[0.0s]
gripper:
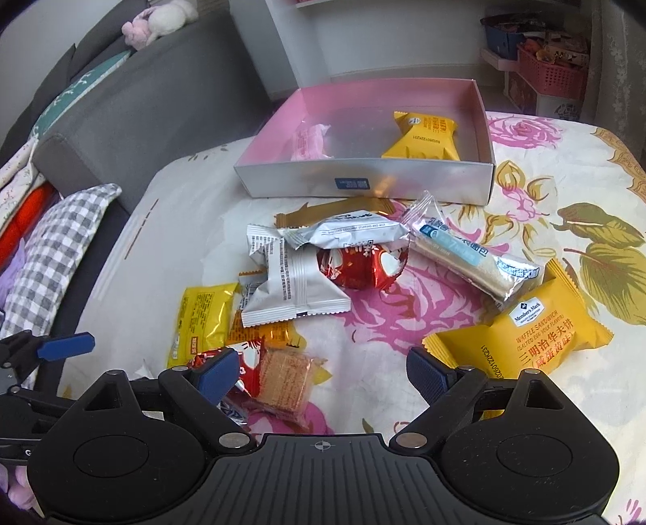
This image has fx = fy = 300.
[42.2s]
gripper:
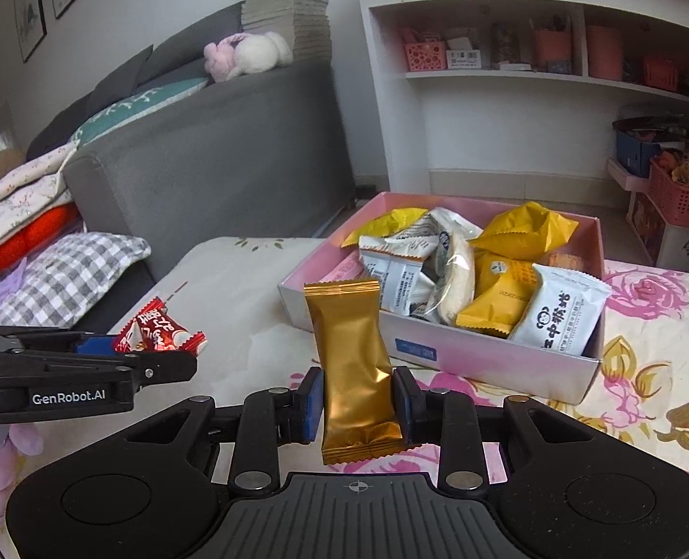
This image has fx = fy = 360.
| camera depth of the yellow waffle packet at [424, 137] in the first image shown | 24.6 cm. |
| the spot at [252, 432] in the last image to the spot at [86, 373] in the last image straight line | 9.3 cm. |
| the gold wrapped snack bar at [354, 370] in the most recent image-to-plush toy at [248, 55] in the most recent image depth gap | 57.1 cm. |
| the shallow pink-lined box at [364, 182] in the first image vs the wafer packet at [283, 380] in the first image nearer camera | The wafer packet. |
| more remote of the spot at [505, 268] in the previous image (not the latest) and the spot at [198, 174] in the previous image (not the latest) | The spot at [198, 174] in the previous image (not the latest). |
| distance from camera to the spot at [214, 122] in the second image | 61.7 cm. |
